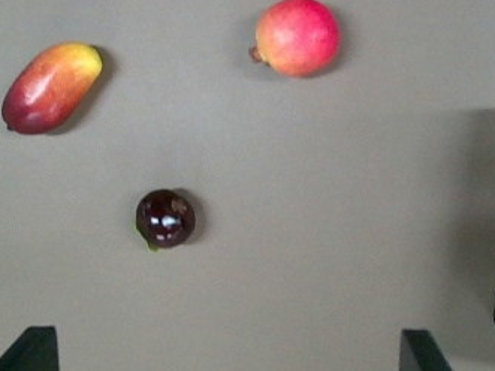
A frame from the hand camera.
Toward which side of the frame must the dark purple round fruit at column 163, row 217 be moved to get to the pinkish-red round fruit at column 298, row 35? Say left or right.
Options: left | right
right
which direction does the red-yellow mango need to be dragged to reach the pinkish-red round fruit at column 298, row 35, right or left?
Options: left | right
right
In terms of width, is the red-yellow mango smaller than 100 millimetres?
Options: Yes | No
Yes
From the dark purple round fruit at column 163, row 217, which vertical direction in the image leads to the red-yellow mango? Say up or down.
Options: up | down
up
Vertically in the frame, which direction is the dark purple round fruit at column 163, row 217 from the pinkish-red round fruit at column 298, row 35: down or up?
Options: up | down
down
